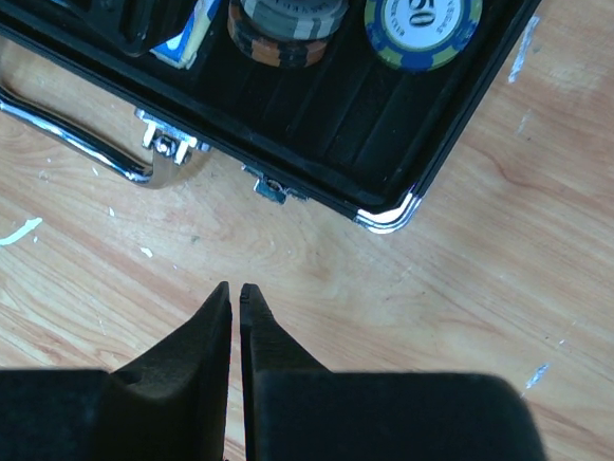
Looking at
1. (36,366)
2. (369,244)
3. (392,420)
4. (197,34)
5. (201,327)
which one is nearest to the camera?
(392,420)

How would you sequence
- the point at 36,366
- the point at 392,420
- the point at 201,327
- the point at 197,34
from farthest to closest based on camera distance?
the point at 36,366
the point at 197,34
the point at 201,327
the point at 392,420

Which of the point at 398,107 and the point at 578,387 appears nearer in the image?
the point at 398,107

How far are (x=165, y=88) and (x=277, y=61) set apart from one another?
0.042m

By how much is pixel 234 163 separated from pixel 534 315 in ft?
0.496

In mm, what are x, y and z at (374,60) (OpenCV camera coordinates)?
(27, -68, 187)

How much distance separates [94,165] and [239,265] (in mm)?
86

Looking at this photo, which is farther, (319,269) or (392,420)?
(319,269)

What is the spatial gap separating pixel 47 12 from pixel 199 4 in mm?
63

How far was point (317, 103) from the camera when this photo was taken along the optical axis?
186 mm

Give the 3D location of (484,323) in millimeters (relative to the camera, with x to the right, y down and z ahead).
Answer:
(80, 42, 216)

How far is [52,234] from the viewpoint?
0.219 metres

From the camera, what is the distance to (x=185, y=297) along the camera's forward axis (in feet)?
0.724

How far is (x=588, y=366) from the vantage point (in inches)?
8.53

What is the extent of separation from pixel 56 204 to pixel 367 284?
0.518ft

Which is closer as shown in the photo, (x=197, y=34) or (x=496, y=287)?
(x=197, y=34)

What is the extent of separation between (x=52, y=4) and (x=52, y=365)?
178 millimetres

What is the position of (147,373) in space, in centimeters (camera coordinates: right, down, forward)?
(-2.7, 2.4, 7.3)

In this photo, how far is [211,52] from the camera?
17.4 cm

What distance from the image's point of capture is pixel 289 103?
179mm

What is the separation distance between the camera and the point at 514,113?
0.653 ft

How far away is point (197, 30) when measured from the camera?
0.565 ft

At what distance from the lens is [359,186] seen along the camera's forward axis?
187 millimetres
